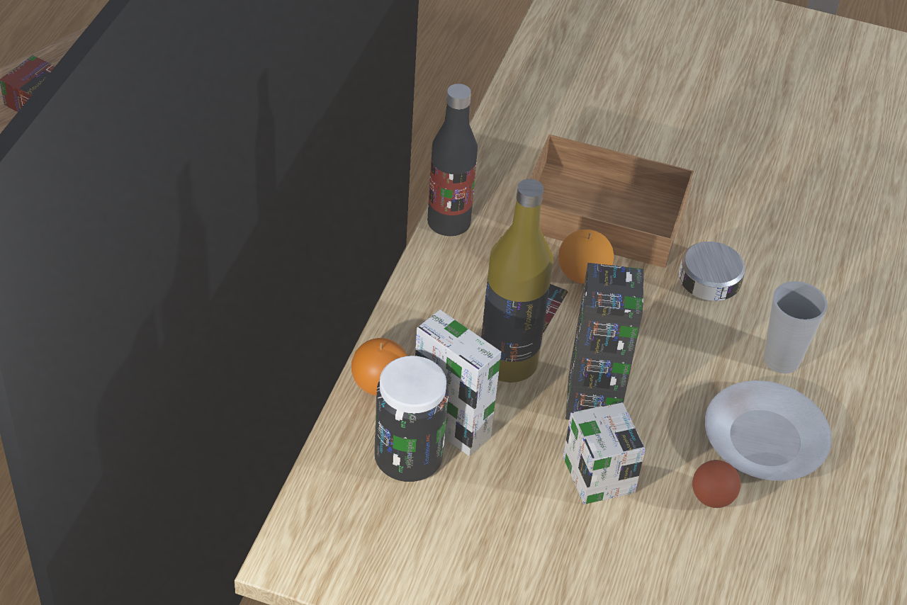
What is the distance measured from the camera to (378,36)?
2.69 meters

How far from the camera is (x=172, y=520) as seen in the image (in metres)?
2.35

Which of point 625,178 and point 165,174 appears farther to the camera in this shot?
point 625,178

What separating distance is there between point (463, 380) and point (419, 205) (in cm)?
170.2

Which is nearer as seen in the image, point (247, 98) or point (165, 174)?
point (165, 174)

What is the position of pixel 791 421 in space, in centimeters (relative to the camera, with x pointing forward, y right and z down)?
(202.3, 42.0, 14.9)

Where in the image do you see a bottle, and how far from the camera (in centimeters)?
(453,167), 212.2 centimeters

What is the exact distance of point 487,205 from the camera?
7.415ft

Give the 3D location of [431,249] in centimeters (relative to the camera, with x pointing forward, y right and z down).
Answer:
(219.7, -3.0, -7.2)

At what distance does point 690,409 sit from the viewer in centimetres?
203.2

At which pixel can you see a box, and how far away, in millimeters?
(605, 336), 1891 millimeters

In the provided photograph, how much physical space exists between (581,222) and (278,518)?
0.60 m

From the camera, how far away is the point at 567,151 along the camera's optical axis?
229.6cm

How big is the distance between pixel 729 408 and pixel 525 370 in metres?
0.26

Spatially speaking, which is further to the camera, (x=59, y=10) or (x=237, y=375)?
(x=59, y=10)

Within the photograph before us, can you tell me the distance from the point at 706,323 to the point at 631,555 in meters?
0.39

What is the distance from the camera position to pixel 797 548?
189.9cm

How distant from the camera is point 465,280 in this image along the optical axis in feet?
7.09

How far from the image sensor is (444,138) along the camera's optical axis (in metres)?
2.10
